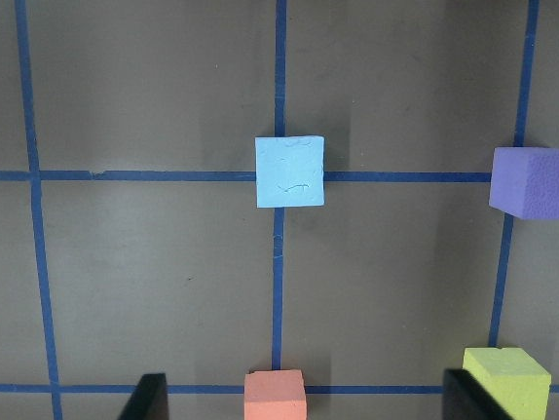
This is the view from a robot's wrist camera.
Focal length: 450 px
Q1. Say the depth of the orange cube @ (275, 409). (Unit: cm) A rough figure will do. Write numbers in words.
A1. forty-four centimetres

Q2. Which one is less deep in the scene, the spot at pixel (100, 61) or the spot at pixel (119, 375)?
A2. the spot at pixel (100, 61)

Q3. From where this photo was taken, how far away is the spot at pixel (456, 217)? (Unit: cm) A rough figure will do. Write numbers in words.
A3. forty-seven centimetres

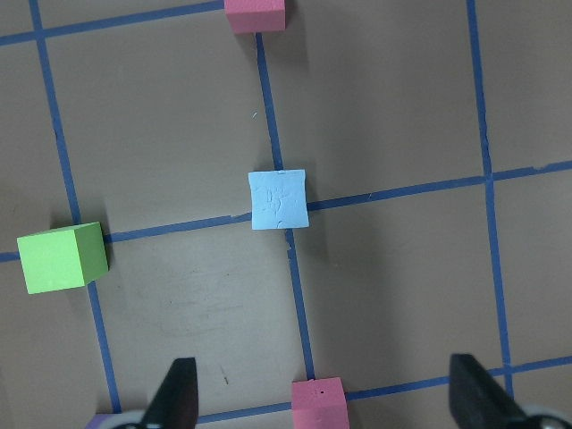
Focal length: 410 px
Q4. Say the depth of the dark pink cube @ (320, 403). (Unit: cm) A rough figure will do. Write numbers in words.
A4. forty-six centimetres

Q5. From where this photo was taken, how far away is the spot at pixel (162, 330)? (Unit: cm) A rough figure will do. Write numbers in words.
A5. forty-nine centimetres

